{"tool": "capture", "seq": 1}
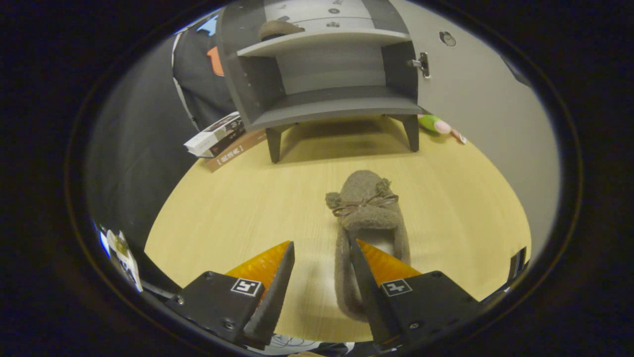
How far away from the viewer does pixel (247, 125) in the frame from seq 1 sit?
4.2 in.
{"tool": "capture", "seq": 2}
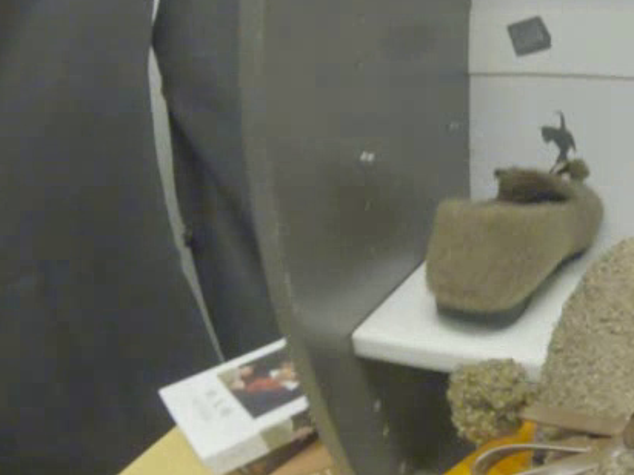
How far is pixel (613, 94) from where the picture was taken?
15.3 in.
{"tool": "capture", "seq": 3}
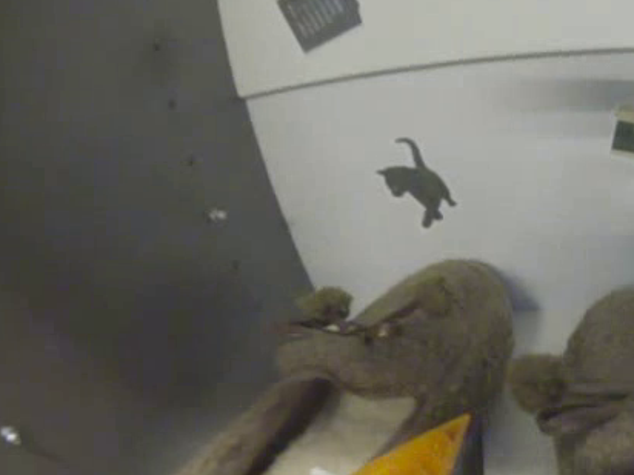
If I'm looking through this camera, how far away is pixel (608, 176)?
8.4 in.
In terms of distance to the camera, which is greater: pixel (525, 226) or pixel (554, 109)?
Pixel (525, 226).
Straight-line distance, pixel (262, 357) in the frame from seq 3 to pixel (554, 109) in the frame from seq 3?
8.5 in.
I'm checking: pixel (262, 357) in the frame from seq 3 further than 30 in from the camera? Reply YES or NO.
NO.
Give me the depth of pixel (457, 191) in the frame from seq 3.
10.0 in.
